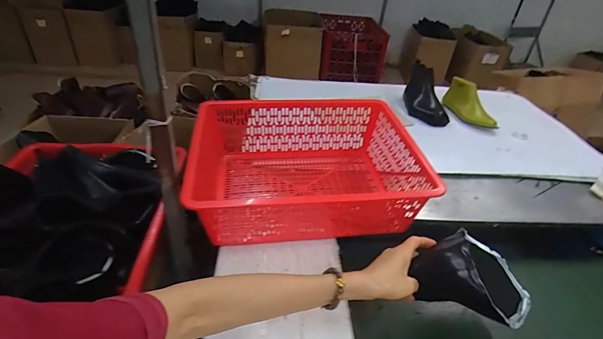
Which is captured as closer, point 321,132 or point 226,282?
point 226,282

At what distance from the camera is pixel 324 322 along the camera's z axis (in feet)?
1.775

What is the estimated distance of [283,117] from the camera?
859 mm

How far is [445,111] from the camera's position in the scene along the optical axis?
1.146m

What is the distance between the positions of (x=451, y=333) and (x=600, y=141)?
2172mm

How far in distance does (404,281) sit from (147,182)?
1.726 ft

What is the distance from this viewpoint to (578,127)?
6.205 feet

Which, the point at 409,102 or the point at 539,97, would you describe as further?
the point at 539,97

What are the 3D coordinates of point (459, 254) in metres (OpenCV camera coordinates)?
(0.233, 0.124, 0.492)

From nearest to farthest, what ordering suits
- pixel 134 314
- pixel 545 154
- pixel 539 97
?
pixel 134 314 → pixel 545 154 → pixel 539 97

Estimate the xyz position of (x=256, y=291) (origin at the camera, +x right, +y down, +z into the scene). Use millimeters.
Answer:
(-55, 151, 412)

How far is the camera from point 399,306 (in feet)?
2.051

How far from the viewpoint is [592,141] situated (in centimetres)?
208.0

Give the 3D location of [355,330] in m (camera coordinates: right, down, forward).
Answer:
(0.091, 0.273, 0.568)

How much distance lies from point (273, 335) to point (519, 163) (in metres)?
0.884

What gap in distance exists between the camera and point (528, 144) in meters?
1.074

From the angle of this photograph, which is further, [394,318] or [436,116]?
[436,116]

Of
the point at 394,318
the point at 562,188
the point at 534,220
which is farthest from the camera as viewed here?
the point at 562,188

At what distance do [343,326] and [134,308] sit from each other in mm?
346

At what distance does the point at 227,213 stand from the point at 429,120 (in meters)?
0.830

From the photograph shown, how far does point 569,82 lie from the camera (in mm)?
1759

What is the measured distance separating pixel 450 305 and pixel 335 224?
10.45 inches

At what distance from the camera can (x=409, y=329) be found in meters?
0.599
